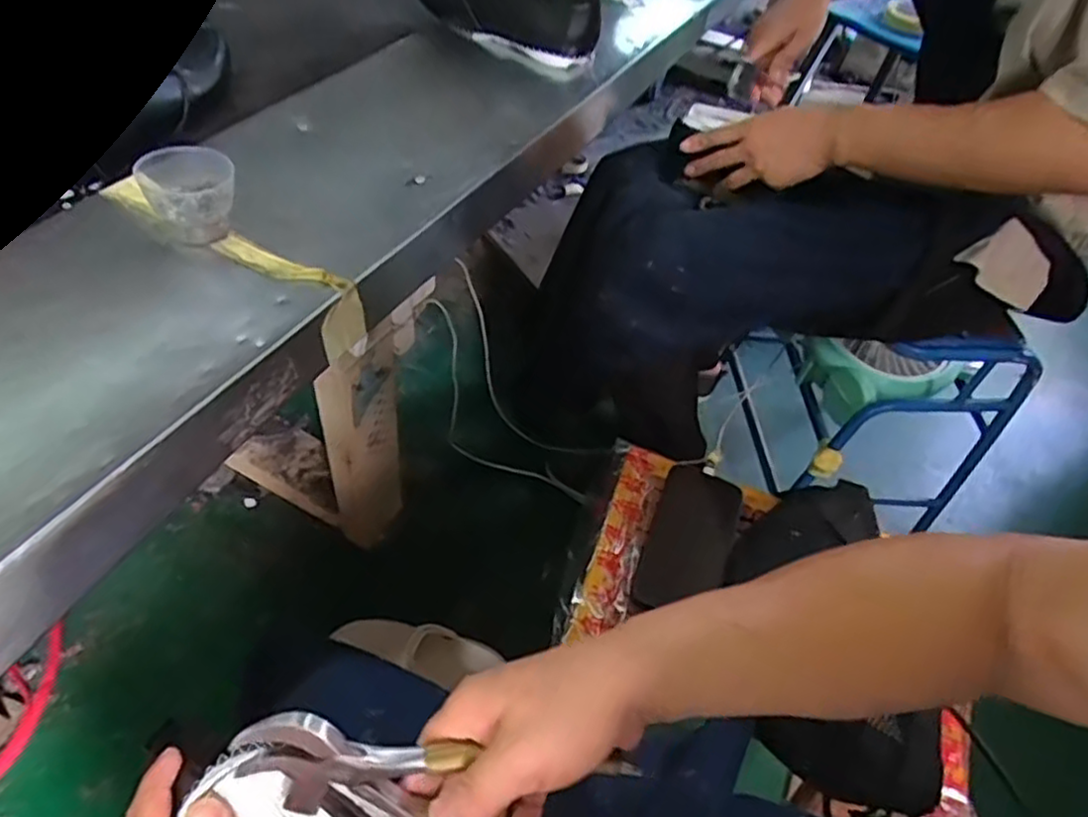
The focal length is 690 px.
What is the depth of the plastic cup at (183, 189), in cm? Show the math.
Edges: (132, 175), (235, 175)
Physical span ~ 7.7 cm
Span in pixels = 235 - 132 = 103 px
Depth = focal length * physical span / span in pixels = 690 * 7.7 / 103 = 51.6 cm
